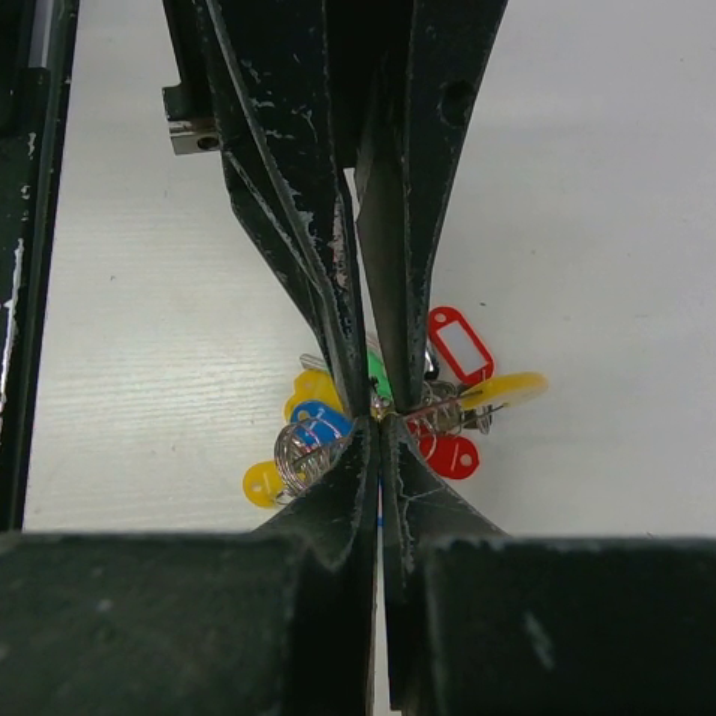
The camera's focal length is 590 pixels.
Scanning the photo from right to left, which object comes up first: the red tag at (x=454, y=337) or the yellow tag at (x=261, y=480)?

the red tag

If someone at the camera is told to take the leftmost of the two, which do they pick, the red tag at (x=454, y=337) or the yellow tag at (x=261, y=480)?

the yellow tag

When handing tools across in bottom-to-top image order, which of the yellow tag at (x=261, y=480) or the red tag at (x=454, y=337) passes over first?

the yellow tag

